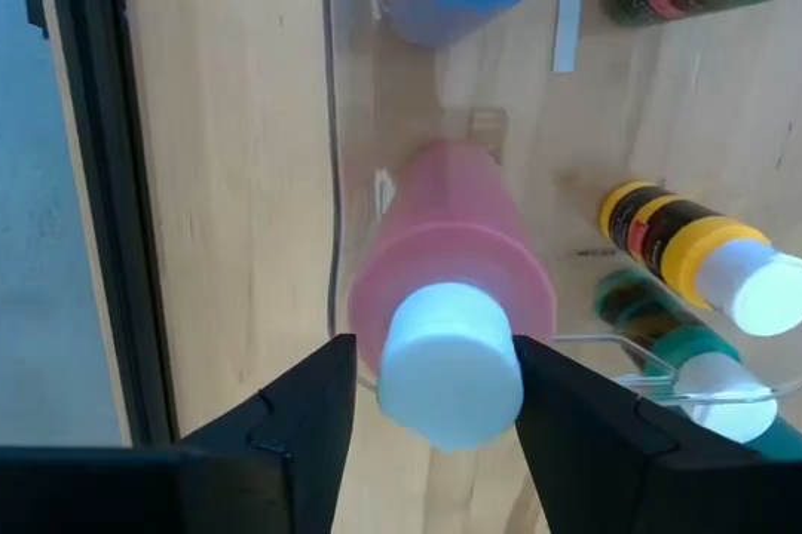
What left/right and up/down correction puts the small blue bottle at [432, 27] dead ahead of the jaws? (in m)
=> right: 0.010 m and up: 0.085 m
In the gripper's frame of reference, is the pink bottle at [452, 291] up or down from the jaws' axis, and how much? (in m)
=> up: 0.017 m
how far left-right is the pink bottle at [452, 291] relative to the hand
(in m)
=> right: 0.004 m
